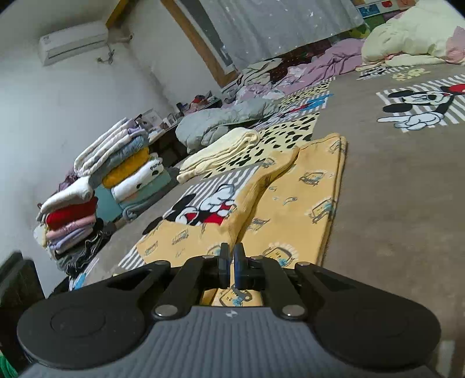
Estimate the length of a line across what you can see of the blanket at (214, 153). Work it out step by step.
Real span ≈ 26.4 cm
Endpoints: (179, 174), (255, 130)
Apparent span = √((255 − 179)² + (174 − 130)²) = 88 px
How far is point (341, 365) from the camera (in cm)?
3.2
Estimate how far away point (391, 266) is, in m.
0.12
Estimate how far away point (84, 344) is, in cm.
3.4
